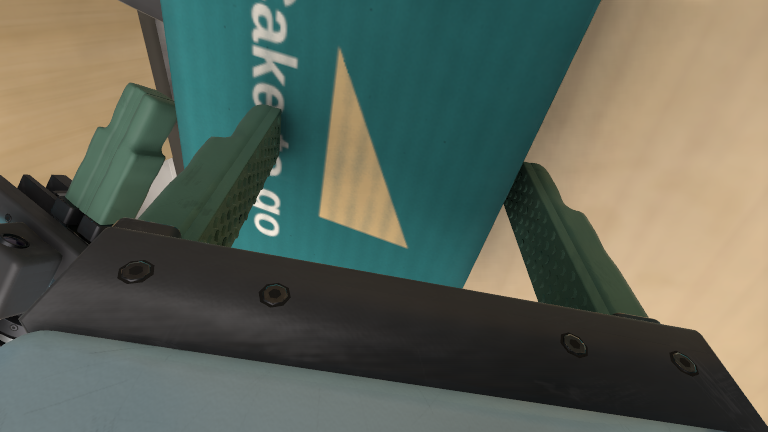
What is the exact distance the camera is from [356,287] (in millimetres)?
64

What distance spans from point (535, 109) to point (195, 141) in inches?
5.26

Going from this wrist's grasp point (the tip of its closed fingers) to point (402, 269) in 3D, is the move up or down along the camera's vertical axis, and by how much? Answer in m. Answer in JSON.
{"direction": "down", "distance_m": 0.046}

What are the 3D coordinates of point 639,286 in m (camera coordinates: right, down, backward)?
(0.132, 0.036, -0.198)

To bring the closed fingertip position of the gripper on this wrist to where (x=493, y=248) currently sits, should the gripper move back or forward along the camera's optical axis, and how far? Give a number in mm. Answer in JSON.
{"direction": "forward", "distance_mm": 77}

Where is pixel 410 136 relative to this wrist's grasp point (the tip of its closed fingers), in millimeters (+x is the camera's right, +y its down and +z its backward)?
(3, -4, 19)

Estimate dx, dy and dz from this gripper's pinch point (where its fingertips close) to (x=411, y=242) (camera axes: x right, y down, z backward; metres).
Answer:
(0.005, 0.034, -0.006)

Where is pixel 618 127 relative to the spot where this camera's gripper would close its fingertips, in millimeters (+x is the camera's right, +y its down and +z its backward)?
(97, -16, -18)

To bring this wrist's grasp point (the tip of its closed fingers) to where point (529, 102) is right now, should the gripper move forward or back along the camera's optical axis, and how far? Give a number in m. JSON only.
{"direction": "back", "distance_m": 0.037}

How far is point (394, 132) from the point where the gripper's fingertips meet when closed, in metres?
0.020

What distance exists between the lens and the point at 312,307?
59mm

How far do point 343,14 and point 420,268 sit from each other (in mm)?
100

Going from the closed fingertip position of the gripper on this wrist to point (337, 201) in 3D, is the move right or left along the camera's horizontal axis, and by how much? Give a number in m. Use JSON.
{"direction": "left", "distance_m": 0.025}

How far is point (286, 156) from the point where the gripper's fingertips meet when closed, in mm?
45

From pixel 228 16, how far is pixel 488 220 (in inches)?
4.48

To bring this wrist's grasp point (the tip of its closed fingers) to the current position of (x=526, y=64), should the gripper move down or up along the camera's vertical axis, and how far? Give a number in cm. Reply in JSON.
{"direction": "up", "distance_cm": 2.0}

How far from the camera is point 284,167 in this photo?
155mm

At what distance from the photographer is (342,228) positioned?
16.4cm

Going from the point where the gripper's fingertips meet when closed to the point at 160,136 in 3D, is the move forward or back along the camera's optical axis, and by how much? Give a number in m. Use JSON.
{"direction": "forward", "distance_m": 0.055}

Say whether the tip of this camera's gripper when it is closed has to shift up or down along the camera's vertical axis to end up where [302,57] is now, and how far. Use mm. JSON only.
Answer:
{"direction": "up", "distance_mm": 30}
